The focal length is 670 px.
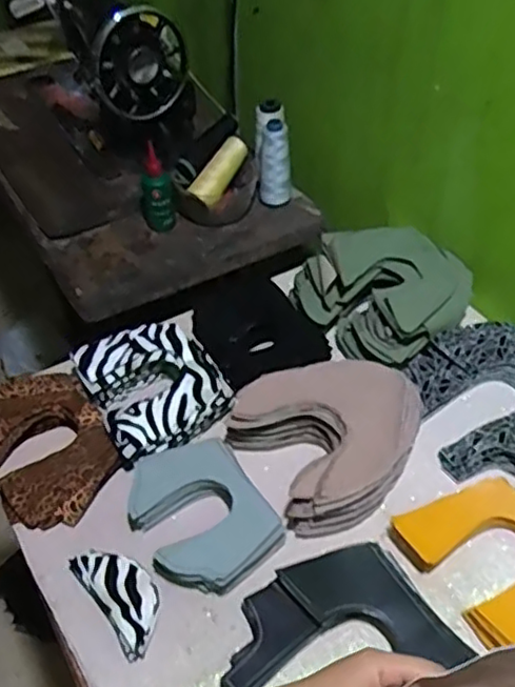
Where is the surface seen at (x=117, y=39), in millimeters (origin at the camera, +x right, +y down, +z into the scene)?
(-178, -370, 937)

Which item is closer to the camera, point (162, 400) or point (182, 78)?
point (162, 400)

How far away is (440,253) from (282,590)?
465mm

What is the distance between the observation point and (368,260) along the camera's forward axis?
814mm

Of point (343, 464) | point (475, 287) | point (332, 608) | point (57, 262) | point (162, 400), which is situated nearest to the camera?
point (332, 608)

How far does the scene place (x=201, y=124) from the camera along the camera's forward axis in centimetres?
107.4

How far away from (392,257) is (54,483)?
0.465 meters

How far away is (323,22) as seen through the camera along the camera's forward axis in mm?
970

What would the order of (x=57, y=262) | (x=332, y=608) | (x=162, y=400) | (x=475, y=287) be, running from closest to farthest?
(x=332, y=608), (x=162, y=400), (x=475, y=287), (x=57, y=262)

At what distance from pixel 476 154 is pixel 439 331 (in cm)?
18.9

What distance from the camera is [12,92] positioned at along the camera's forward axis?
1.249 m

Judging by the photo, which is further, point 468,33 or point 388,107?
point 388,107

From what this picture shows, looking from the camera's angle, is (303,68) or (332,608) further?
(303,68)

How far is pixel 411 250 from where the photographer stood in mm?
834

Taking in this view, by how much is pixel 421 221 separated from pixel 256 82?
0.397 m

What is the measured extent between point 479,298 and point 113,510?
50.2 centimetres

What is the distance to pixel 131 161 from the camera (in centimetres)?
107.4

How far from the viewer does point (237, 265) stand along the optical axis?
3.178 ft

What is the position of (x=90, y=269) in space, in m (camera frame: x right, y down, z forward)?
(-0.230, -0.092, 0.949)

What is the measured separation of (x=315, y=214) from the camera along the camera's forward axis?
1.020 m

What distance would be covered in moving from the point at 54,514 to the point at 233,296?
369 millimetres

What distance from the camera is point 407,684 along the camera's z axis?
0.362 meters

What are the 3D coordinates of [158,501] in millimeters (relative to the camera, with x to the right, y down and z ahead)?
(-97, 157, 634)
